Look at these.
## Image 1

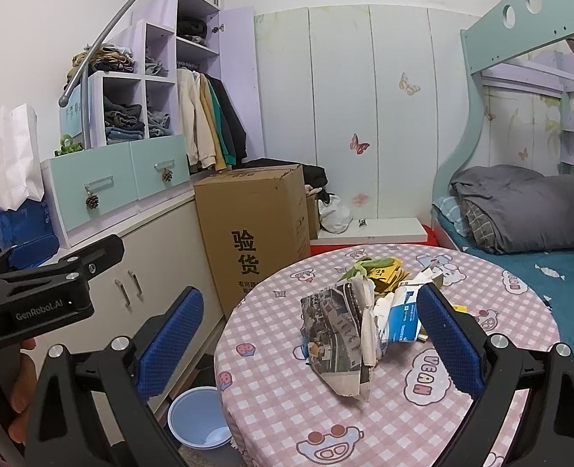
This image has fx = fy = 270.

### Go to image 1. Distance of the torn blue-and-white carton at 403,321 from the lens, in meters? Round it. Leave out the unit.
0.29

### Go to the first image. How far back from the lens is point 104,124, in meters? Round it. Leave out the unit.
0.75

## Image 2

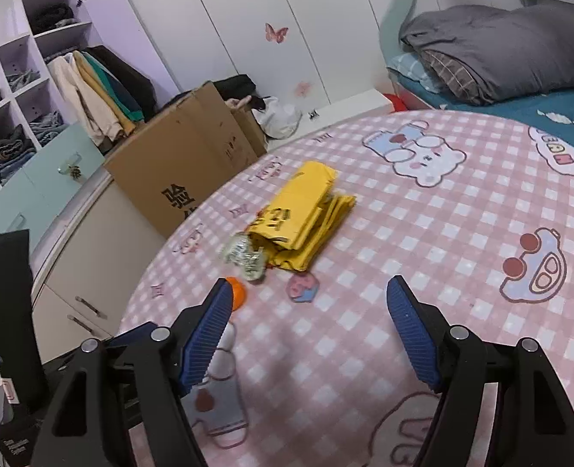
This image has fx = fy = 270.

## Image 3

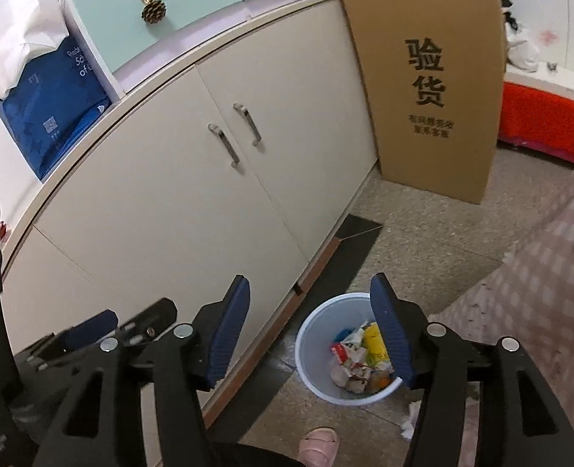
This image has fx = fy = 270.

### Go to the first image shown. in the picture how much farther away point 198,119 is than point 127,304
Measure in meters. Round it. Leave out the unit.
0.42

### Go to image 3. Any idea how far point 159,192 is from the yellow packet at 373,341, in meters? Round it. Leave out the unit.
0.59

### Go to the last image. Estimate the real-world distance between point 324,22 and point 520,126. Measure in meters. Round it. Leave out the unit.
0.91

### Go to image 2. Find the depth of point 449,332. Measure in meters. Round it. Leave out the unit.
0.07

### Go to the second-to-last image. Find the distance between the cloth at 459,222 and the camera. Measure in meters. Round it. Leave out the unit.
0.17

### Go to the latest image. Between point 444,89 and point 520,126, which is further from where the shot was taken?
point 520,126

